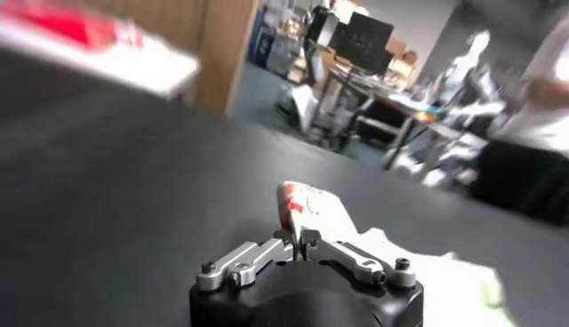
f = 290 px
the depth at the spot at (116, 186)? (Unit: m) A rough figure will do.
0.29 m from the camera.
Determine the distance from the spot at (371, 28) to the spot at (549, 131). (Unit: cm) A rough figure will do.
Straight line: 146 cm.
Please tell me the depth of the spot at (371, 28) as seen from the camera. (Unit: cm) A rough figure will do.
Depth: 207 cm.
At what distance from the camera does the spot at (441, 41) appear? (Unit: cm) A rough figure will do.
The camera is 666 cm from the spot at (441, 41).
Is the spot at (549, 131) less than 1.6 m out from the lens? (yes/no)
yes
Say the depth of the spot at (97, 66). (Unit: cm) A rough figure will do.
Close to 58 cm.
